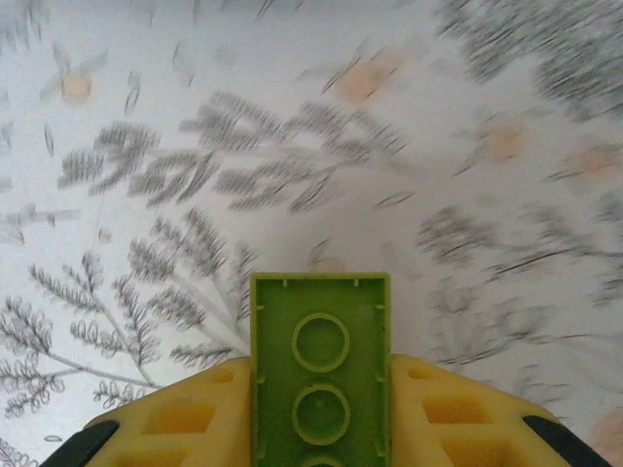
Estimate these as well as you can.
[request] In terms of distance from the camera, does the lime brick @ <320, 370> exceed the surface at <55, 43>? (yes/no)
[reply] no
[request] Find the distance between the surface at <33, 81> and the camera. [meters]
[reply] 0.120 m
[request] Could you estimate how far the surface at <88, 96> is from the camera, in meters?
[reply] 0.120 m
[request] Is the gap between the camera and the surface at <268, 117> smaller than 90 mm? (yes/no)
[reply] no
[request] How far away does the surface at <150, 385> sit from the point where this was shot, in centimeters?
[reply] 11.0 cm
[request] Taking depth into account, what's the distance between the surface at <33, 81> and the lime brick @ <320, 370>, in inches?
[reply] 5.0 in
